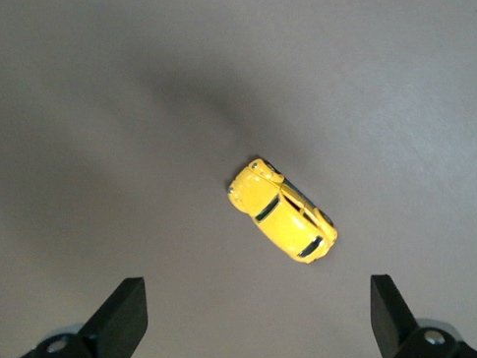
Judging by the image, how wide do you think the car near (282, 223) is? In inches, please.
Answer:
approximately 1.8 in
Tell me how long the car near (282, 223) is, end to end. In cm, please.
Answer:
approximately 10.1 cm
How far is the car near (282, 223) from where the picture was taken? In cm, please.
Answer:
approximately 31.2 cm
